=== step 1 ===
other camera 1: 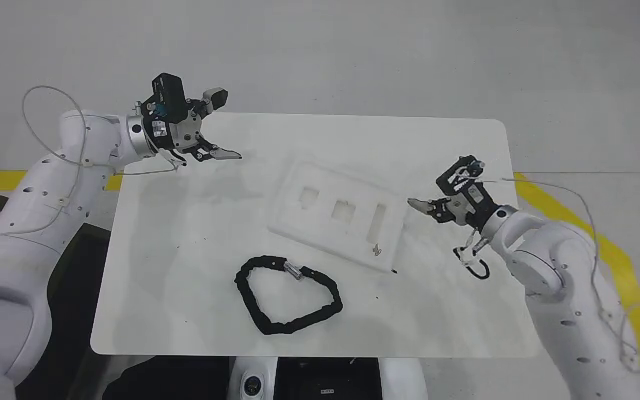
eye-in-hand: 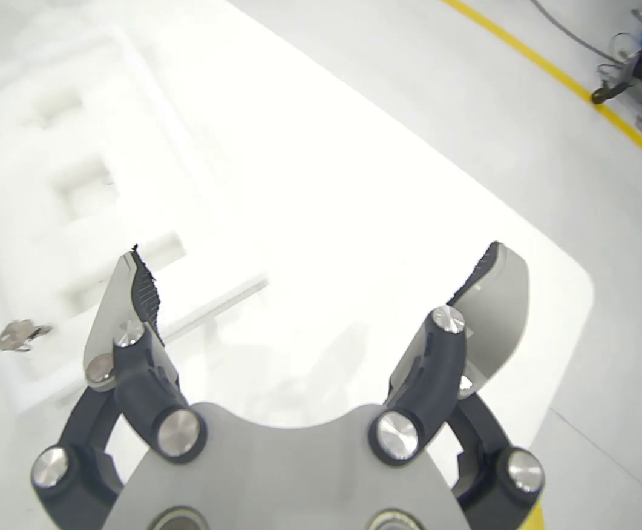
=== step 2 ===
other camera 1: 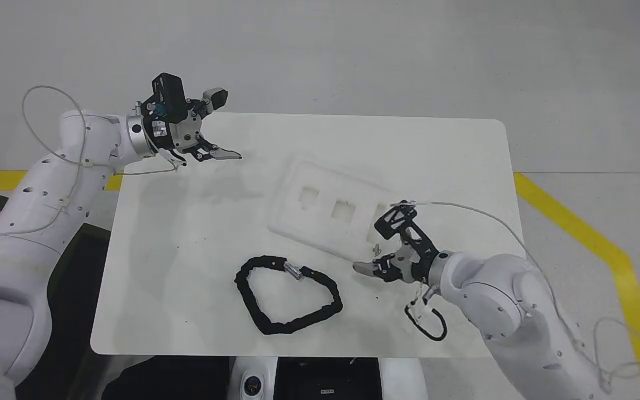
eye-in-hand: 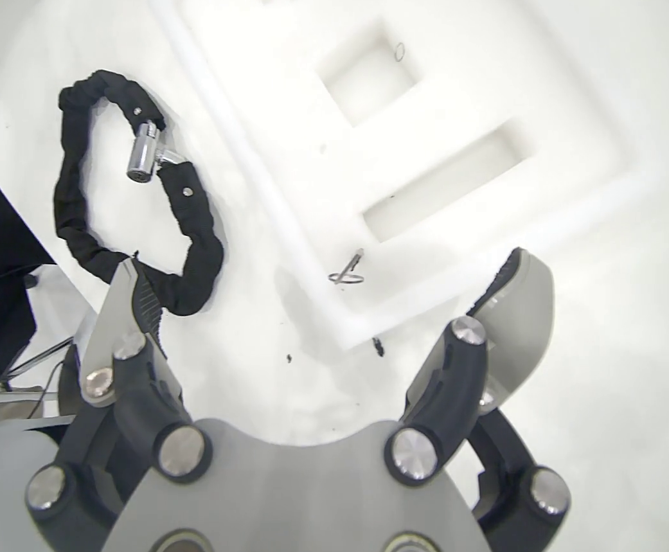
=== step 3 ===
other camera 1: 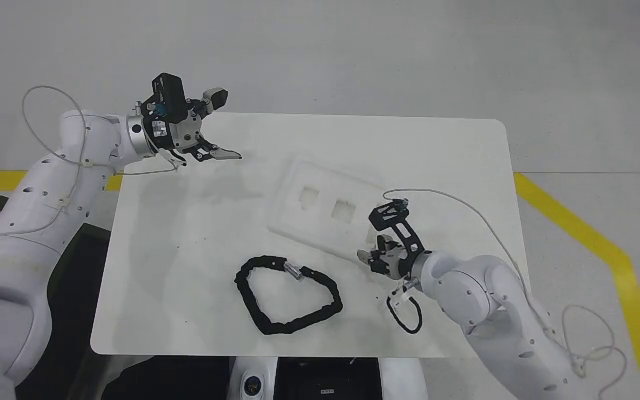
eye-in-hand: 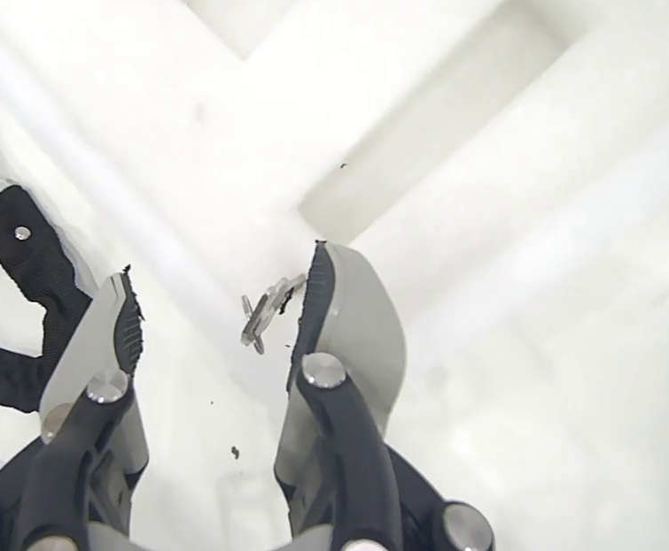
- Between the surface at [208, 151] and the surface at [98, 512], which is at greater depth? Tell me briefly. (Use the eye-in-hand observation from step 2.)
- The farther one is the surface at [208, 151].
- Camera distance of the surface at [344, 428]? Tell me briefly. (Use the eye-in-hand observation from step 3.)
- I'd say 0.080 metres.
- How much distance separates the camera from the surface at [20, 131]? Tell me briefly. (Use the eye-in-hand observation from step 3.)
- Roughly 0.199 metres.
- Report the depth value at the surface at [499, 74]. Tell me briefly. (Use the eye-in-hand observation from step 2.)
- Its depth is about 0.169 metres.
